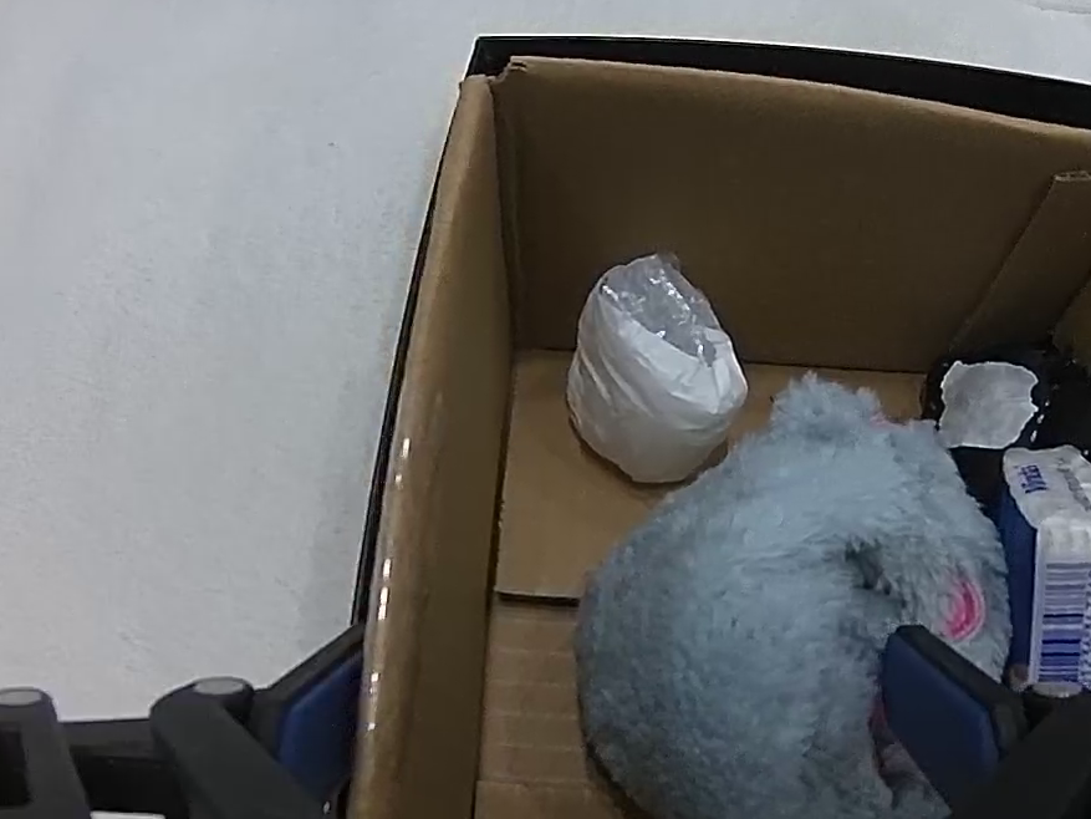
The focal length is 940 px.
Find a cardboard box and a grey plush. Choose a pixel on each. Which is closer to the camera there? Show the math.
Cardboard box: at (854, 232), depth: about 20.7 cm
Grey plush: at (729, 636), depth: about 14.7 cm
Comparison: 14.7 < 20.7
Closer to the camera: grey plush
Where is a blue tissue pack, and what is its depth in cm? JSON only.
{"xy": [1061, 524], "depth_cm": 15.1}
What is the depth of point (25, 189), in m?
0.297
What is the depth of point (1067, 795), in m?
0.074
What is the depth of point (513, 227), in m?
0.207
